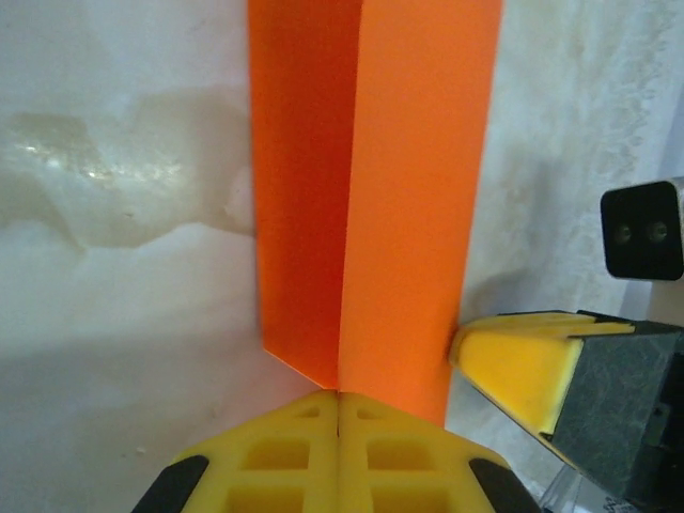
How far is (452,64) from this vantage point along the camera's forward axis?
12.0 centimetres

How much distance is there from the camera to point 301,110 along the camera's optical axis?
2.84 inches

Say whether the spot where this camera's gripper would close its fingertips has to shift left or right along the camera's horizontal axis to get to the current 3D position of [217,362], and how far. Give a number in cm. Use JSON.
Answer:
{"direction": "left", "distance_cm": 2.6}

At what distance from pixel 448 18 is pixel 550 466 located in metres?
0.448

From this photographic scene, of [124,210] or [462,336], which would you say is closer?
[124,210]

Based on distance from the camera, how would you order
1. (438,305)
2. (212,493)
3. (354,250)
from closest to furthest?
(212,493) < (354,250) < (438,305)

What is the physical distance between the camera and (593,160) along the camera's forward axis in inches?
10.69

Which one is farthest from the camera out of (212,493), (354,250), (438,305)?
(438,305)

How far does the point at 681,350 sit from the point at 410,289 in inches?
3.86

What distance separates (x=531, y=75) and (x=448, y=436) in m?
0.159

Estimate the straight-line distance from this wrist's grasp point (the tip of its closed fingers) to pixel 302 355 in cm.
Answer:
1.7

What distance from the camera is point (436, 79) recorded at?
0.116 metres

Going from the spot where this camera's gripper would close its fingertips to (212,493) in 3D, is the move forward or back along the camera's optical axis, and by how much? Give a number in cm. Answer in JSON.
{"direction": "back", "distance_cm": 3.8}

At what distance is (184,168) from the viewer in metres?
0.075

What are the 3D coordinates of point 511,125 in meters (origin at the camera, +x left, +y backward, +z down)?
(-0.071, -0.168, -0.054)

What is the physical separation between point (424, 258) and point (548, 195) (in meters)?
0.127

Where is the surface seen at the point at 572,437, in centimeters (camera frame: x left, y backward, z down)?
(-7.8, -13.6, 5.8)

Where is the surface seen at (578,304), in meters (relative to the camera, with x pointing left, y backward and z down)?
(-0.197, -0.338, 0.036)

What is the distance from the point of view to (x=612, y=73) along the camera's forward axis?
25.8 cm

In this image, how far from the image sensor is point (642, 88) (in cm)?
32.8

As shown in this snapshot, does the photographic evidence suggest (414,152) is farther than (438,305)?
No

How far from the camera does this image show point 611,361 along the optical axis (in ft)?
0.447

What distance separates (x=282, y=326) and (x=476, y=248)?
10.8cm

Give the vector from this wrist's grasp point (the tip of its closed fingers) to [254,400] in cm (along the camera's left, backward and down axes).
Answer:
(2.0, -0.7, -0.1)

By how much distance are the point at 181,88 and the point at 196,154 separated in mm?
11

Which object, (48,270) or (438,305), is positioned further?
(438,305)

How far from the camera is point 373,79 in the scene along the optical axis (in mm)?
96
